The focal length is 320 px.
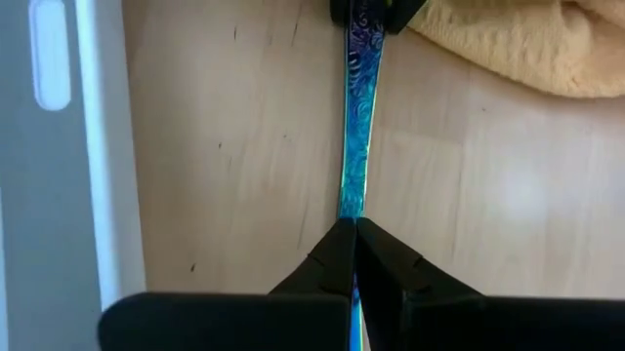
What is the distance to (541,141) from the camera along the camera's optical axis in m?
0.154

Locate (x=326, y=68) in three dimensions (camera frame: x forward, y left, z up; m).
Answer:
(0.137, -0.005, 0.048)

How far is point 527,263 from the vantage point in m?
0.147

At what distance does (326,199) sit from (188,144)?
0.194 feet

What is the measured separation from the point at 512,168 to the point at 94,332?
0.185m

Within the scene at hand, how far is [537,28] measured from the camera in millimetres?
136

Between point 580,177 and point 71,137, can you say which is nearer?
point 71,137

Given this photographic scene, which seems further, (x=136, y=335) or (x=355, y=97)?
(x=355, y=97)

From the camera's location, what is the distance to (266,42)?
133 millimetres

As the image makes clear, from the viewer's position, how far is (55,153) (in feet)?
0.359

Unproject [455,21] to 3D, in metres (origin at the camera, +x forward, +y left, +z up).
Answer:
(0.136, -0.061, 0.069)

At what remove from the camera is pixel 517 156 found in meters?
0.151

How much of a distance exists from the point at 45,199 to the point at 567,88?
223mm

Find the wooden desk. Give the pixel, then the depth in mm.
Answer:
(235, 146), 127 mm

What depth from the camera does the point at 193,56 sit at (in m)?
0.127

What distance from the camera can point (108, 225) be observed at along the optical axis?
111mm

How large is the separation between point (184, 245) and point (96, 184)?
37 millimetres

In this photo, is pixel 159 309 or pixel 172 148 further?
pixel 172 148

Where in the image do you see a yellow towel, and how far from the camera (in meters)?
(518, 44), 0.139 meters
